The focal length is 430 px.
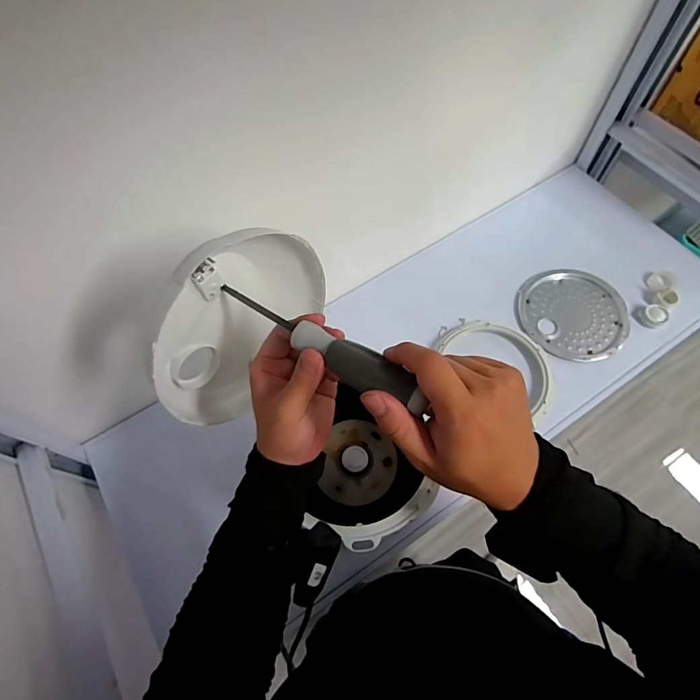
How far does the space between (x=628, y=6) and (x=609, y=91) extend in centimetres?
15.4

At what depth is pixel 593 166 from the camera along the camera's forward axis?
93.8 cm

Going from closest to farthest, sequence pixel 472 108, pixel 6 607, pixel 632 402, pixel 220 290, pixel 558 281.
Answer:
pixel 220 290, pixel 6 607, pixel 472 108, pixel 558 281, pixel 632 402

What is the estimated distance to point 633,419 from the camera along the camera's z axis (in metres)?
1.707

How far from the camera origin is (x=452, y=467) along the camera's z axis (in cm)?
27.3

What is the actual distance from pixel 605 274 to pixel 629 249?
0.089 meters

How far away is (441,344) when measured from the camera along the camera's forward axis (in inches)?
28.20

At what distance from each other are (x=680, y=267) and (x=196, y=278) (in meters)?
0.962

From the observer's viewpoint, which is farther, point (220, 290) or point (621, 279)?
point (621, 279)

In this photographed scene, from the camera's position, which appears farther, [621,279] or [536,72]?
[621,279]

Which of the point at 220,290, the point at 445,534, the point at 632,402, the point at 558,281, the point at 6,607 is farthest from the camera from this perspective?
the point at 632,402

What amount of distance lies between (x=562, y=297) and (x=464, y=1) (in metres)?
0.490

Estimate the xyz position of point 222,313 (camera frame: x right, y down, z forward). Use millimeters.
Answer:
(-120, -34, 401)

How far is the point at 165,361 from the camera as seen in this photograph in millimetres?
389

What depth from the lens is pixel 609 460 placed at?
168.2 cm

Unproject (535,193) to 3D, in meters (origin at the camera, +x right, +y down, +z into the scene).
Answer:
(0.393, -0.332, 0.904)

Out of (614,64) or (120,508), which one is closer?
(120,508)

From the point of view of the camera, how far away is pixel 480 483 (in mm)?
279

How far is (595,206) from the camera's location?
0.895 m

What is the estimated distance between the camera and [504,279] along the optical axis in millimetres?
797

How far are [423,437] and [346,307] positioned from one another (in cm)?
53.2

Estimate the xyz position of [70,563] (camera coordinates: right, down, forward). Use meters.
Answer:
(-0.354, 0.271, 0.540)

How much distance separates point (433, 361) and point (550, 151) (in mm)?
788
